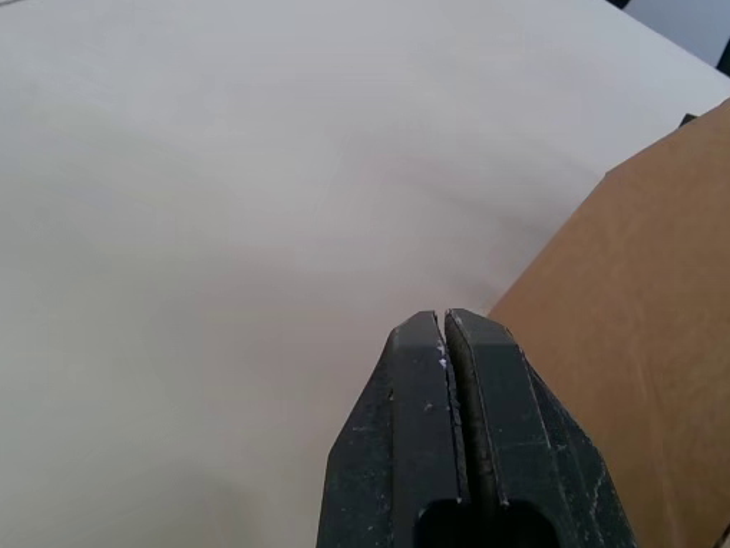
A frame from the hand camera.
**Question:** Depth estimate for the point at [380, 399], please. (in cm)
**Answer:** 7.0 cm

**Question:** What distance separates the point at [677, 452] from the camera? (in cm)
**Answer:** 7.4 cm

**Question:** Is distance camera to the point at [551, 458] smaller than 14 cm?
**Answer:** yes

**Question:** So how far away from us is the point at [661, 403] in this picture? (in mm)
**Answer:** 80 mm

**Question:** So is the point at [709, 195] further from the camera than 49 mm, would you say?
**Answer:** yes

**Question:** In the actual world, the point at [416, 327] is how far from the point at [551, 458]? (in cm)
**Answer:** 2.8 cm

